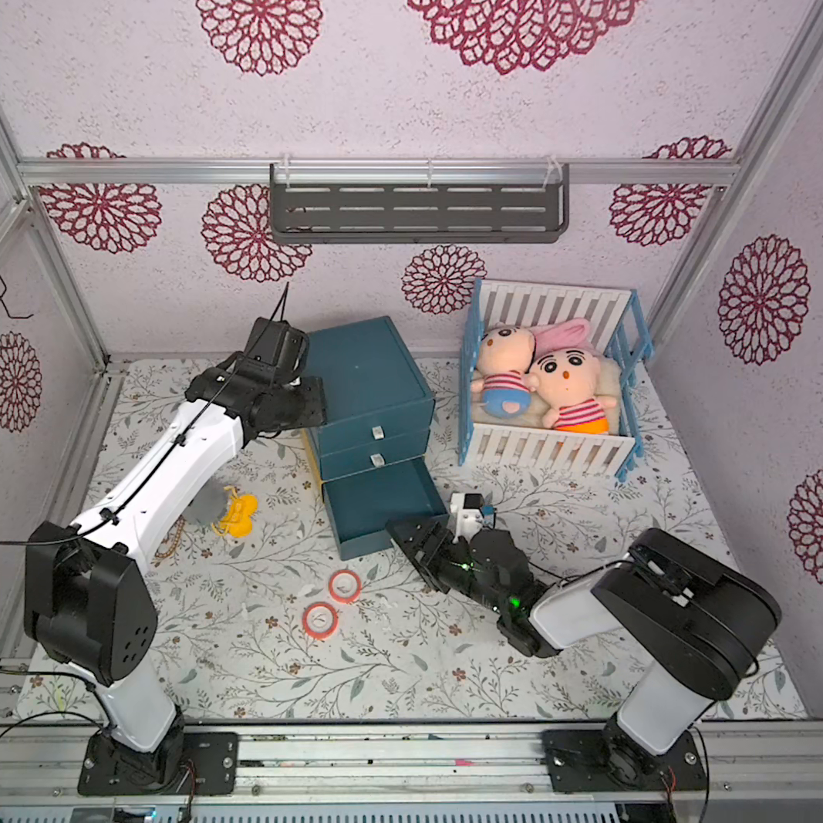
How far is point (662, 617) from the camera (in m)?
0.485
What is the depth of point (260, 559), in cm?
95.0
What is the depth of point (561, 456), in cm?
102.5
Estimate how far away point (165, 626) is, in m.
0.876
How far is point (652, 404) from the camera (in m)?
1.163
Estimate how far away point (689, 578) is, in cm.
54.3
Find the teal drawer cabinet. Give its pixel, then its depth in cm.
(369, 457), 94.0 cm
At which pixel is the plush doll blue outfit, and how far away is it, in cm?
(505, 353), 104.6 cm
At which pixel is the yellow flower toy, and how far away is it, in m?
(238, 521), 0.989 m
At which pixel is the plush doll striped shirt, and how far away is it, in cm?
(567, 380), 99.8 cm
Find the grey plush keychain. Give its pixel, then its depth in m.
(209, 507), 0.945 m
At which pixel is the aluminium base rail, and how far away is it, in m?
(747, 761), 0.774 m
